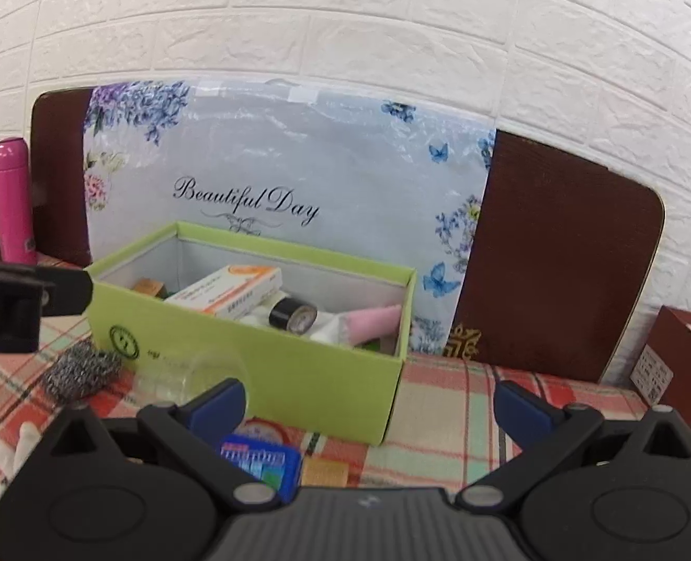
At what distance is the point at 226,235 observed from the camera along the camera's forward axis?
0.408m

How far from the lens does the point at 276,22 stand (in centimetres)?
33.8

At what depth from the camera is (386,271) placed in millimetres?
385

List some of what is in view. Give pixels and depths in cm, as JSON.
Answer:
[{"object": "blue pack", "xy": [262, 464], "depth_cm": 19.5}, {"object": "small tan box", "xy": [325, 472], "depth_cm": 23.3}]

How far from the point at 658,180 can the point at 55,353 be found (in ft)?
2.162

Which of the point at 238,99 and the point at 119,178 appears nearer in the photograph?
the point at 238,99

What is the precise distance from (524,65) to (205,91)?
325 millimetres

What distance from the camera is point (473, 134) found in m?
0.328

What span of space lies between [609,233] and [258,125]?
1.229 feet

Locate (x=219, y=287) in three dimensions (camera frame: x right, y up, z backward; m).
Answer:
(-0.111, -0.006, -0.333)

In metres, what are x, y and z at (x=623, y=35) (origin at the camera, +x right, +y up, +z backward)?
(0.285, 0.261, -0.267)

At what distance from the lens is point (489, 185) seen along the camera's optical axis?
1.125 feet

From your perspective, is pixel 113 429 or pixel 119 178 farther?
pixel 119 178

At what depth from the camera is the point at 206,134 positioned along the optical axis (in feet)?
1.223

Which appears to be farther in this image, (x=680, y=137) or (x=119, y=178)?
(x=119, y=178)

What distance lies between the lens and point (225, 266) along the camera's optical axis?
389 mm

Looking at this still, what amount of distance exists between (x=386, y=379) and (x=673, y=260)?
0.385m

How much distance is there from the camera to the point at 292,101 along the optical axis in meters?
0.347
